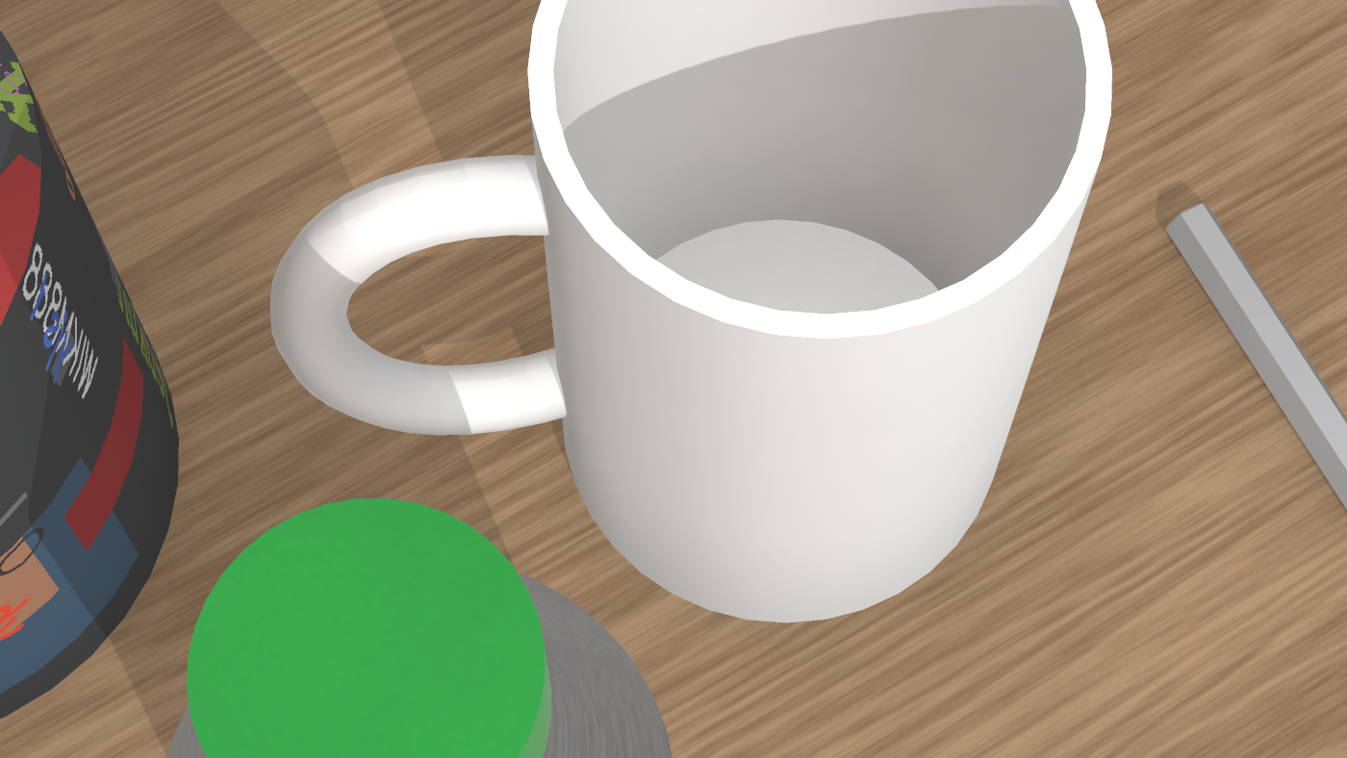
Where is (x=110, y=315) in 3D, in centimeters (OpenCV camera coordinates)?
(-7.4, -0.8, 34.6)

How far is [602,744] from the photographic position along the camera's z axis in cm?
25.0

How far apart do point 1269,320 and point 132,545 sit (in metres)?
0.174

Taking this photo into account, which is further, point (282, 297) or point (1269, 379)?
point (1269, 379)

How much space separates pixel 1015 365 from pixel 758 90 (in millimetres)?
65

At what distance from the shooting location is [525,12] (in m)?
0.431

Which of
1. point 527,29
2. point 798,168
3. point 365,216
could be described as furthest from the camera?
point 527,29

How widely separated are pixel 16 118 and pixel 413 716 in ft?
0.399

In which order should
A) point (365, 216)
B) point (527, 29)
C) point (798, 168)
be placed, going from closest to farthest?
point (365, 216) < point (798, 168) < point (527, 29)

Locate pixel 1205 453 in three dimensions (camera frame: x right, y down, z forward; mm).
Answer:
(81, 11, 402)

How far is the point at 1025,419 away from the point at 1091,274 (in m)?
0.027

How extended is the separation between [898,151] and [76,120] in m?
0.136

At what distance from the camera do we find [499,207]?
12.37 inches

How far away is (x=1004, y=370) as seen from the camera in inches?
12.90

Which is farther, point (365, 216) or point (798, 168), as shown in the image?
point (798, 168)

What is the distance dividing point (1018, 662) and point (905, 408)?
8.6cm

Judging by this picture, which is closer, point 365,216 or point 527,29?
point 365,216

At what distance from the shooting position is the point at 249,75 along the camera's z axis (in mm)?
426

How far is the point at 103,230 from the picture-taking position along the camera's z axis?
1.363ft

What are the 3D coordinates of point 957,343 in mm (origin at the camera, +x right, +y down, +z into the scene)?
(33, -4, 303)

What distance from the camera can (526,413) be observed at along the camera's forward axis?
0.374 metres

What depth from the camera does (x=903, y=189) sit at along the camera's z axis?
39.0 cm

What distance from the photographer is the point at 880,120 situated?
0.375 metres
